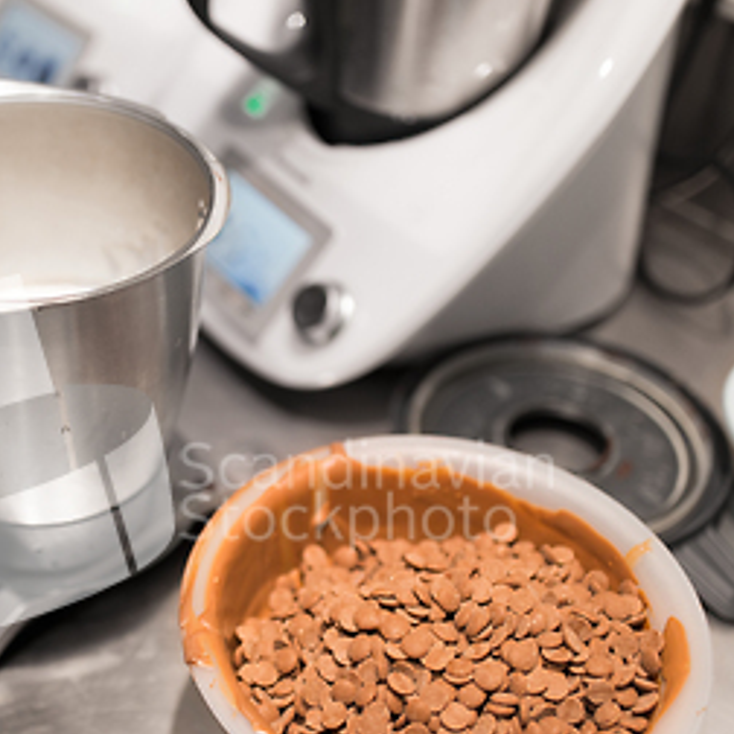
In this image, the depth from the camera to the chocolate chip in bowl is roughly 52.4 cm.
